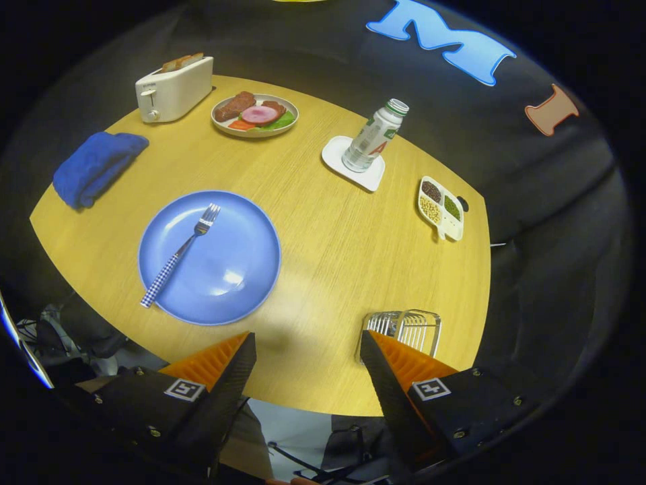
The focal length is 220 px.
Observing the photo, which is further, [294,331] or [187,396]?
[294,331]

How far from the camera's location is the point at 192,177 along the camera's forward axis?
1.091 ft

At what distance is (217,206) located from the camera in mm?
308

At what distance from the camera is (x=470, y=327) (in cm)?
37.4

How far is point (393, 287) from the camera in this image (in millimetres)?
363

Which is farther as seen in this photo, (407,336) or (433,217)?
(433,217)

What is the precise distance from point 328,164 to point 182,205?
29.7cm

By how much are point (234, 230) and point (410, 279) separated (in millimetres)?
318

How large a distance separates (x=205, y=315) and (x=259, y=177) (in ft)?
0.930

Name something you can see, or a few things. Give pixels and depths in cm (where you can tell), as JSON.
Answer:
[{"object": "round wooden table", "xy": [340, 242], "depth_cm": 37.1}, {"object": "folded blue cloth", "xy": [95, 167]}, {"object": "white coaster", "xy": [336, 153], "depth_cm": 46.1}, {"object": "clear bottle", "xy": [373, 137]}, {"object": "fork", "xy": [169, 267], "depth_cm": 24.0}, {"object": "cream toaster", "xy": [173, 89]}]

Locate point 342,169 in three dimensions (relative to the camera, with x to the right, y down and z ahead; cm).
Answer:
(4.2, -17.7, 44.2)

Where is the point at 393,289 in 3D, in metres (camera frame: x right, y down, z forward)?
(0.123, 0.092, 0.362)

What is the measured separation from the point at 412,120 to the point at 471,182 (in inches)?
12.64

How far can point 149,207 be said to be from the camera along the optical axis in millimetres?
283

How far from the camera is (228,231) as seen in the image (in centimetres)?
30.7

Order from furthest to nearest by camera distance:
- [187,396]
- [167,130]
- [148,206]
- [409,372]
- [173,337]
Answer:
[167,130]
[148,206]
[173,337]
[409,372]
[187,396]

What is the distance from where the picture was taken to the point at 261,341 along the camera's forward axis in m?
0.264

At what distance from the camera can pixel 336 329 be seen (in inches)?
11.93
